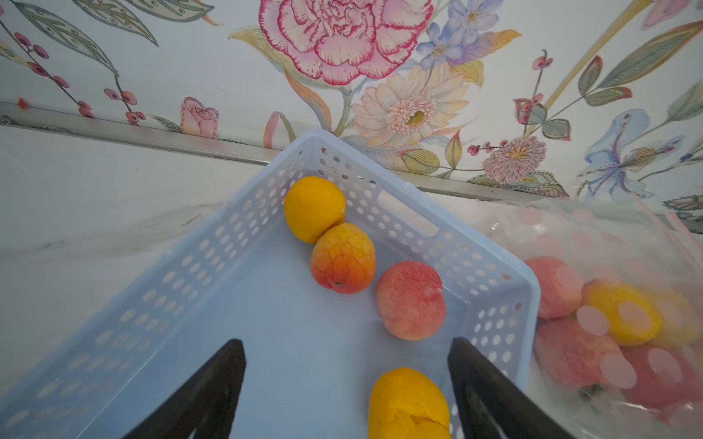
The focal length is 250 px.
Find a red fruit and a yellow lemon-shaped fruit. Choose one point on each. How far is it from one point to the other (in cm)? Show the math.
Red fruit: at (569, 351), depth ~ 22.9 cm
Yellow lemon-shaped fruit: at (316, 205), depth ~ 23.0 cm
Offset across the image ~ 26.9 cm
Depth offset = 23.0 - 22.9 = 0.1 cm
Total distance = sqrt(offset across the image**2 + depth offset**2) = sqrt(26.9**2 + 0.1**2) = 26.9 cm
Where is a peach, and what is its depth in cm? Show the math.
Location: (408, 291)
Edges: (377, 306), (442, 295)
Size in the image = sqrt((442 - 377)**2 + (306 - 295)**2) = 66 px
True size ~ 5.9 cm
Distance = focal length * true size / size in the image = 250 * 5.9 / 66 = 22.3 cm
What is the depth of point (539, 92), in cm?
29.1
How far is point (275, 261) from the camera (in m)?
0.257
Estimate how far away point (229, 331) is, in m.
0.220
